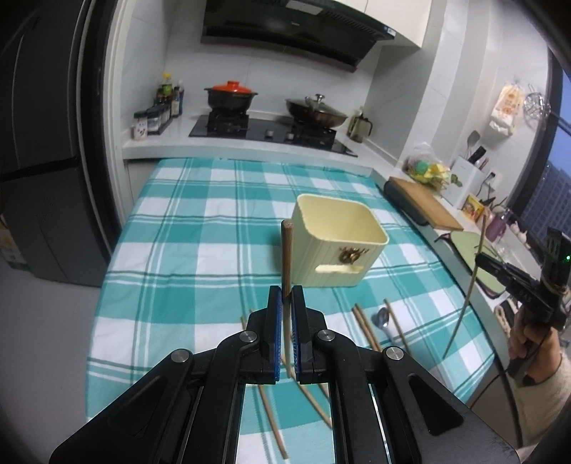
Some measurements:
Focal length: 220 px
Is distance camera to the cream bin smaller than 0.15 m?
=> nope
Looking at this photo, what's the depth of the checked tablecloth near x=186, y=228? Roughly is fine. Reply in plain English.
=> Estimated at 0.45 m.
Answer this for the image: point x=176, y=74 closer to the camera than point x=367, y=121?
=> yep
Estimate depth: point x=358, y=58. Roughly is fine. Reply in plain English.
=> Its depth is about 0.88 m.
